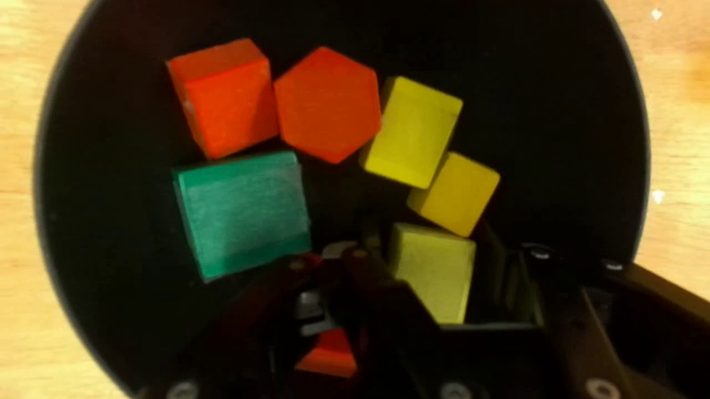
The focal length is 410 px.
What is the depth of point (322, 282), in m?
0.118
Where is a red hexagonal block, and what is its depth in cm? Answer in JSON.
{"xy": [330, 105], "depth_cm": 13.2}
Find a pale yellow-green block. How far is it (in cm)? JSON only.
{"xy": [435, 277], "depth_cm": 15.7}
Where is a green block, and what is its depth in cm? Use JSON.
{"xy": [247, 216], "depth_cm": 13.9}
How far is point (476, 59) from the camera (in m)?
0.148
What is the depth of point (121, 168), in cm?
12.6
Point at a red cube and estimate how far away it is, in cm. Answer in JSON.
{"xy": [230, 105], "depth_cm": 12.7}
